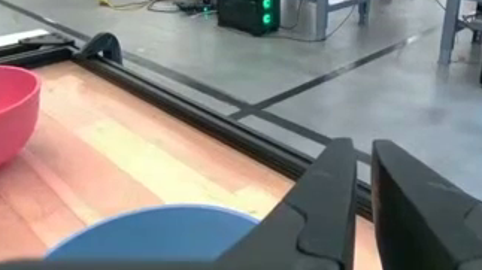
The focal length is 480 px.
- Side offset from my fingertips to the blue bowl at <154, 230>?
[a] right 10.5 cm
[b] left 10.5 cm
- [b]
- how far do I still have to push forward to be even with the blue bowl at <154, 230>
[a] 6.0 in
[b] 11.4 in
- [a]
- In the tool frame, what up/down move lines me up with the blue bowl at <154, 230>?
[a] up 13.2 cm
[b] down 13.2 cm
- [b]
